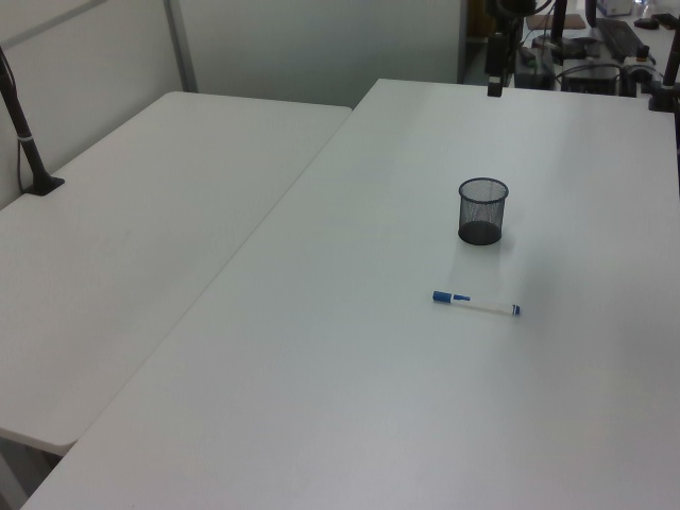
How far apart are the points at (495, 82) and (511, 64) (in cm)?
10.0
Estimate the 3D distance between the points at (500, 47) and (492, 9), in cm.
6.0
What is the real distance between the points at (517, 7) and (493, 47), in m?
0.06
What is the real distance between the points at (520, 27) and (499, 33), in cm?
6.5
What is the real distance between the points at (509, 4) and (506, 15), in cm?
1.5
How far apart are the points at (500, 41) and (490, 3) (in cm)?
6.2
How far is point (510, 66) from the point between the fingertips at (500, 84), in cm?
4.6
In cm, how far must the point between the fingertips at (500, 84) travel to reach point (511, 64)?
4.7
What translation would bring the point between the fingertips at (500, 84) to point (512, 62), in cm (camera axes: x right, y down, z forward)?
2.3, -4.0, 1.6
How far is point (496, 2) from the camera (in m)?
0.93
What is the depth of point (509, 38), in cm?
95.8
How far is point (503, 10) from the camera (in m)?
0.93
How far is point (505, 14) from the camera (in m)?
0.93
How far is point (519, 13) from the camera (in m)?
0.93
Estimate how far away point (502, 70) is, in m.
0.95
